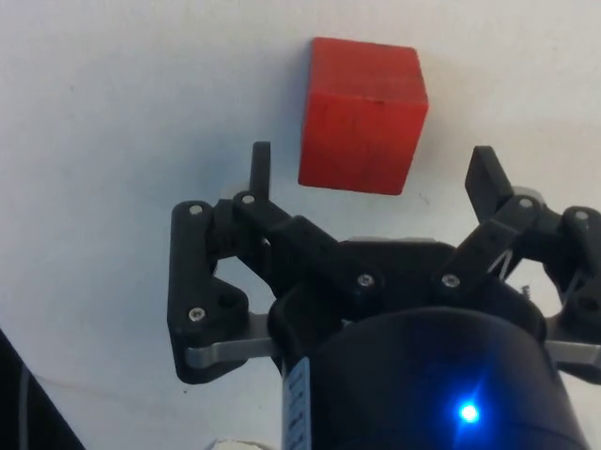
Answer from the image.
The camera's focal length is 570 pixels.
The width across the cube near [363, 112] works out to 4.9 centimetres.
